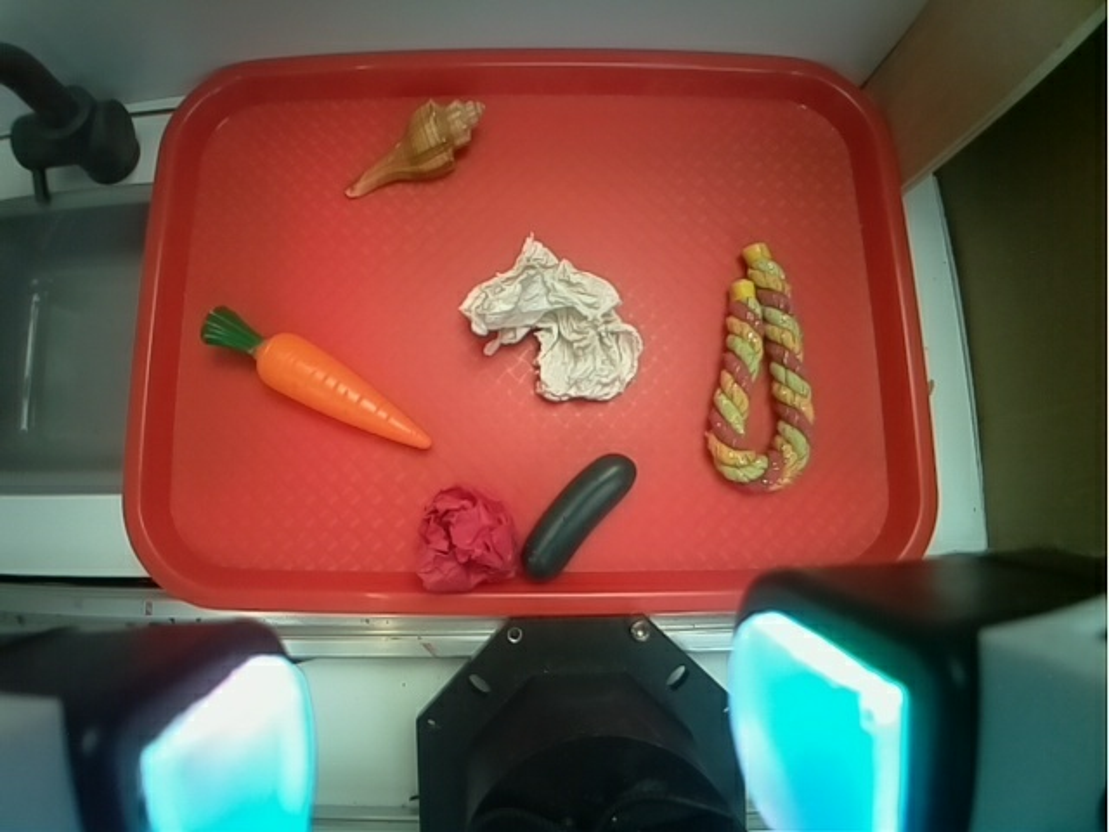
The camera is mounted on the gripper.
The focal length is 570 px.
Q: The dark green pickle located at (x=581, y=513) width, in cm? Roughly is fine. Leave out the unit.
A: 2
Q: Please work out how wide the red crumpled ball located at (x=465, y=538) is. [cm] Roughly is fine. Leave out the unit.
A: 4
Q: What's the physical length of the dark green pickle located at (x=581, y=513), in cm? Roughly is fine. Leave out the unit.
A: 7
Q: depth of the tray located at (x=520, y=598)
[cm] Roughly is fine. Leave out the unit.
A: 26
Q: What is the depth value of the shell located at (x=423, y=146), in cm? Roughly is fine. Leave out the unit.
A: 29
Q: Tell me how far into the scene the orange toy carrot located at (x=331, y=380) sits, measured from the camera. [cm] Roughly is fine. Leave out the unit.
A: 27
